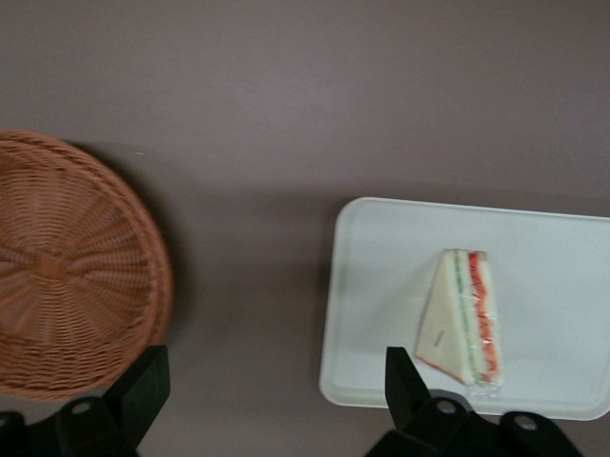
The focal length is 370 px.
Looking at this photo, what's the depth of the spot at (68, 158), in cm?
35.1 centimetres.

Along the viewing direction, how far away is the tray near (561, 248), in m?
0.426 metres.

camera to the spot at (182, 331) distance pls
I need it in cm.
44.9 centimetres.

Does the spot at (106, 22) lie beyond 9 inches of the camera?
Yes.

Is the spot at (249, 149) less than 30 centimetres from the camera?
No.

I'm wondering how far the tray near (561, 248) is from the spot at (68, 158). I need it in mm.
537 millimetres.

